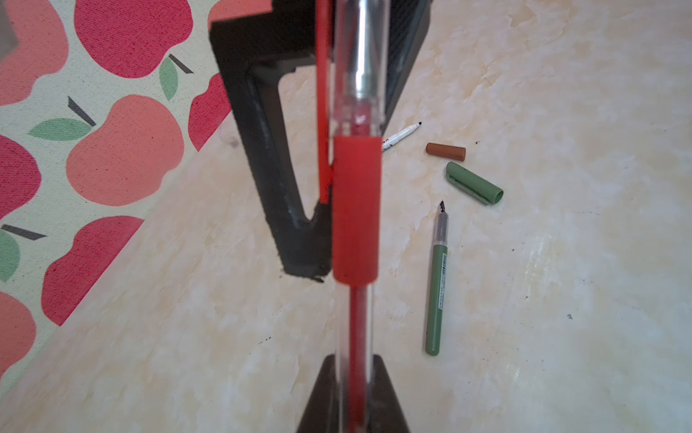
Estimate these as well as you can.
### How far is point (557,386) from me, looking through this camera in inches? Digits only.
7.4

### How far is point (190,273) from me, looking through this camera in inches? Digits only.
15.5

### How far is point (683,319) from me, looking through this camera in inches? Digits only.
7.0

### How far is point (638,231) from me, looking through this camera in inches? Digits only.
8.1

### How far is point (683,303) from me, looking through this camera in inches? Digits only.
7.1

